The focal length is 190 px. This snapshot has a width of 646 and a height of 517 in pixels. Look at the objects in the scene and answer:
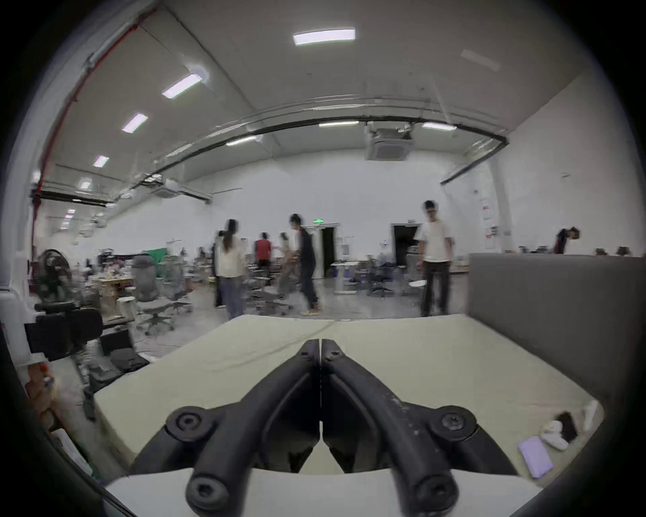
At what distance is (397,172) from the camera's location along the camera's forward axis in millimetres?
6440

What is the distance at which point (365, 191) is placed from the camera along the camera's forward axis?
6.84m

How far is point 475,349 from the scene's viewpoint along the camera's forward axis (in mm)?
748

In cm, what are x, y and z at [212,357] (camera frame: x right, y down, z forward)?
(-61.2, 54.8, 85.4)

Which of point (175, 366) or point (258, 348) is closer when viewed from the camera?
point (175, 366)

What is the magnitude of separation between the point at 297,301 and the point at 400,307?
2.23 m

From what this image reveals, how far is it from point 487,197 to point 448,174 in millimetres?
1834

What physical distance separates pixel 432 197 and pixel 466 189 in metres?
1.52

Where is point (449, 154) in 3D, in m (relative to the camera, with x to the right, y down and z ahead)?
(4.955, -4.100, 5.714)

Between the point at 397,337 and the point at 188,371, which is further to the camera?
the point at 397,337

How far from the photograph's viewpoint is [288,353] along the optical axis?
3.181 feet

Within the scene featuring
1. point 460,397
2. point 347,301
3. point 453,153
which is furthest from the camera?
point 453,153

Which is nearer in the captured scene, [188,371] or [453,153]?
[188,371]

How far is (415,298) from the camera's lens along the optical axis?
13.119 ft

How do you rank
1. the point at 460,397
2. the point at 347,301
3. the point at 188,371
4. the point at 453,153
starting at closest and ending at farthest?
the point at 460,397
the point at 188,371
the point at 347,301
the point at 453,153

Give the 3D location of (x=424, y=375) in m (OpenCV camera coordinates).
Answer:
(0.443, 0.507, 0.657)

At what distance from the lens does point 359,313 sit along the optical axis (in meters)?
3.30

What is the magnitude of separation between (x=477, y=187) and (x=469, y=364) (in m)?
7.80

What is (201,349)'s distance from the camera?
933mm

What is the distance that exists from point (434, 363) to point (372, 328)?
57.3 cm

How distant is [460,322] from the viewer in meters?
1.15

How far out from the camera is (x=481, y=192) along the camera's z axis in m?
5.37

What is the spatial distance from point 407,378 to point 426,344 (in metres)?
0.35
